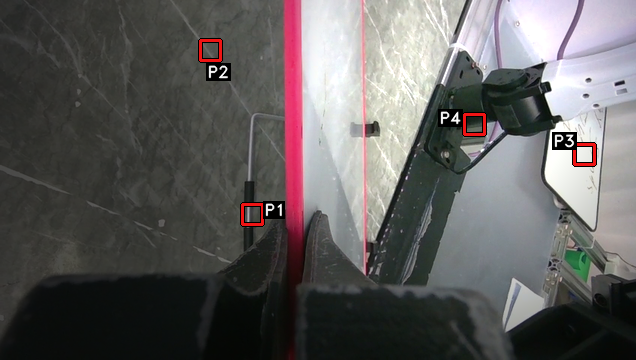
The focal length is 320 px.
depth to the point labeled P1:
0.350 meters
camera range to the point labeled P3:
0.794 meters
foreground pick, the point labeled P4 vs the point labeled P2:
the point labeled P2
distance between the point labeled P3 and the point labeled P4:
0.505 meters
